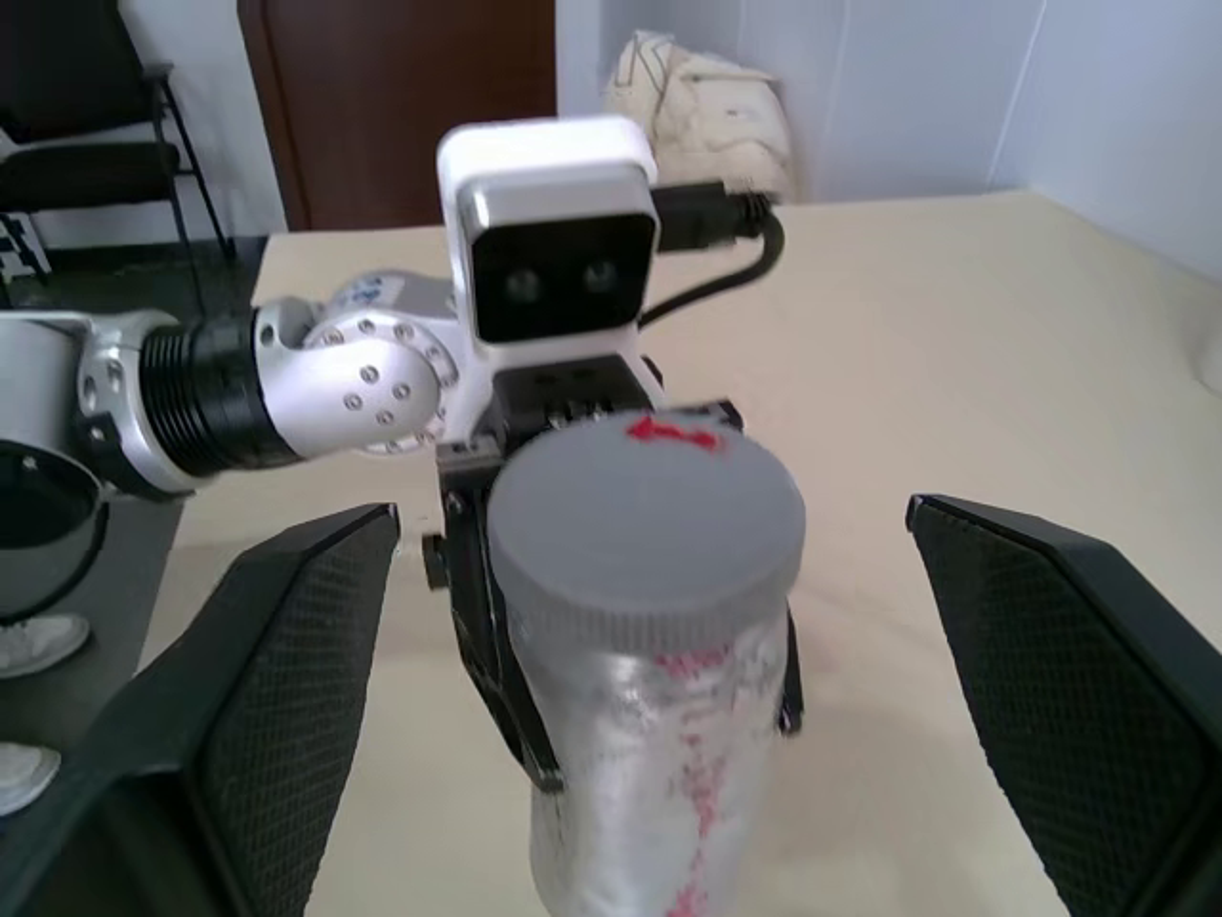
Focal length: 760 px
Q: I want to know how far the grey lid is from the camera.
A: Looks like 10.4 centimetres.
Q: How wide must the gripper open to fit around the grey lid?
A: About 4.4 centimetres across.
